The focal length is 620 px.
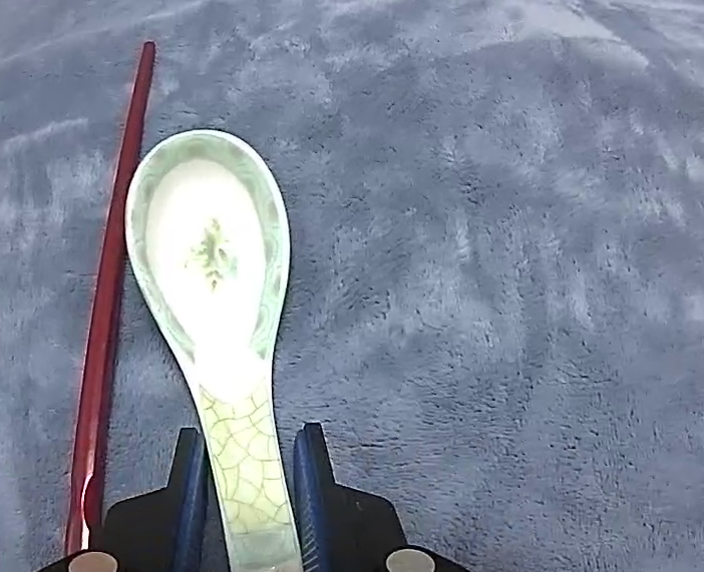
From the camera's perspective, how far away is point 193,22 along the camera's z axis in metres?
0.20

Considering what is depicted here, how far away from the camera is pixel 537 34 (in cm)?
19.5

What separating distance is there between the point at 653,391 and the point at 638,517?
0.03 m

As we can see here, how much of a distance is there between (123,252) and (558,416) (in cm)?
11.3

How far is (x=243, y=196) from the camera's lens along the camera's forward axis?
0.15m

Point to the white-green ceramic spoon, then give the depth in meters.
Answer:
(213, 263), 0.141 meters

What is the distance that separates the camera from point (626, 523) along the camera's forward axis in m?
0.12

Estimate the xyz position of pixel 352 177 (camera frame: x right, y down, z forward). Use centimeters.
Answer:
(0.0, -2.9, 16.5)

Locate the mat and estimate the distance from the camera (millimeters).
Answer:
[550,122], 178 millimeters

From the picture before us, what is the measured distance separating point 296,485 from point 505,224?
3.39 inches

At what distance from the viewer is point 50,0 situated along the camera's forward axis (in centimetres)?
21.8

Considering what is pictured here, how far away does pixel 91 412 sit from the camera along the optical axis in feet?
0.42

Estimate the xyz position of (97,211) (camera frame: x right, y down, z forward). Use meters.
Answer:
(-0.068, -0.020, 0.158)

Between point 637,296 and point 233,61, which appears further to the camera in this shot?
point 233,61

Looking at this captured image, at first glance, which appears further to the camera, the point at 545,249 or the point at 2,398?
the point at 545,249

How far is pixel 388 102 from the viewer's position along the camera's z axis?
178 millimetres

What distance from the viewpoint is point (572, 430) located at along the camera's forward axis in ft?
0.43

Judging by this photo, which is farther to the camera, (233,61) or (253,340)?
(233,61)

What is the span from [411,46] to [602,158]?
6.9 centimetres
